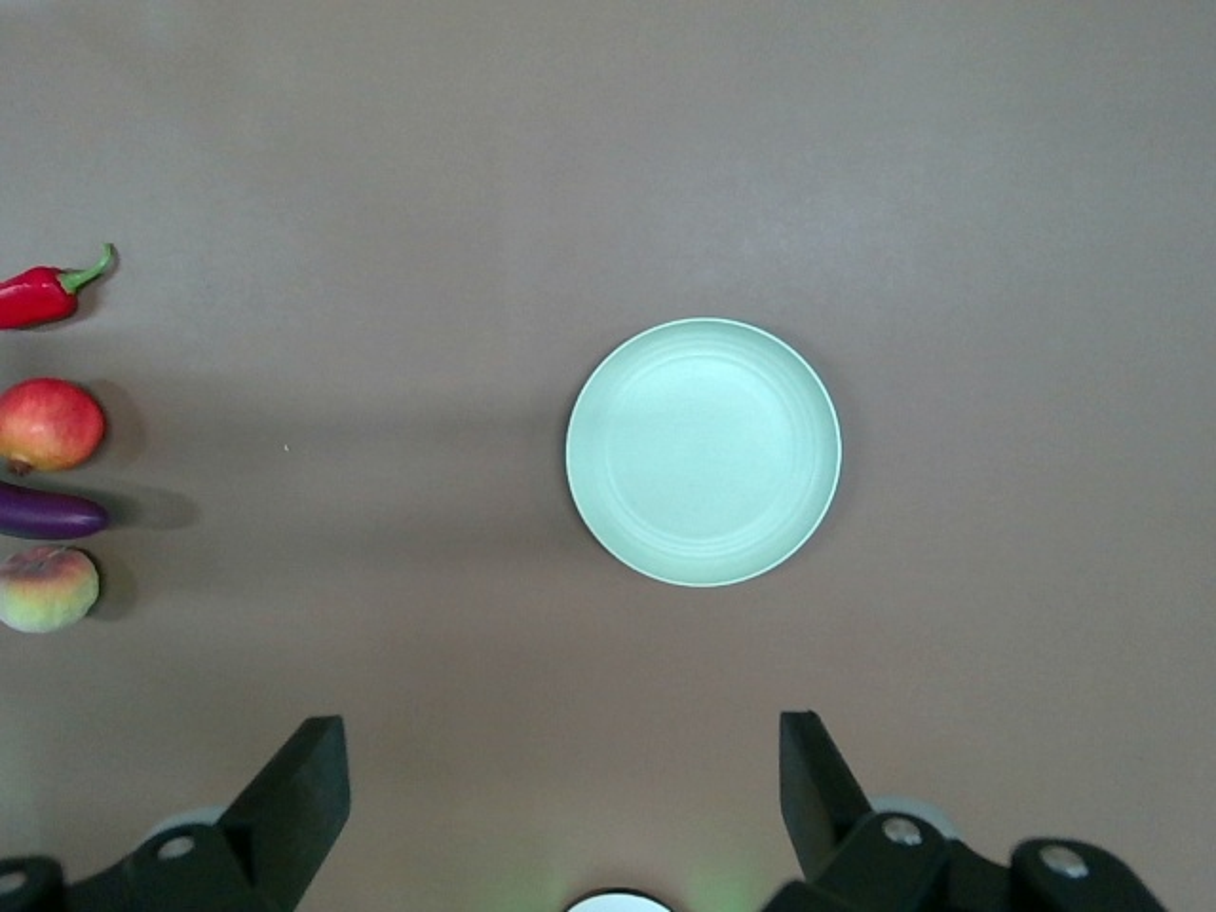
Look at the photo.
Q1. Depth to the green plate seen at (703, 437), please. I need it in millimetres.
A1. About 616 millimetres.

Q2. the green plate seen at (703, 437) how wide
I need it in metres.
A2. About 0.224 metres.

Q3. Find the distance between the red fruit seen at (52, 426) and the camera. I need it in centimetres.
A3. About 59.9 centimetres.

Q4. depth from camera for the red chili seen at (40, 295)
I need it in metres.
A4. About 0.607 metres.

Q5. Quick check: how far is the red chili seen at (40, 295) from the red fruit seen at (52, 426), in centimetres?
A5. About 11.1 centimetres.

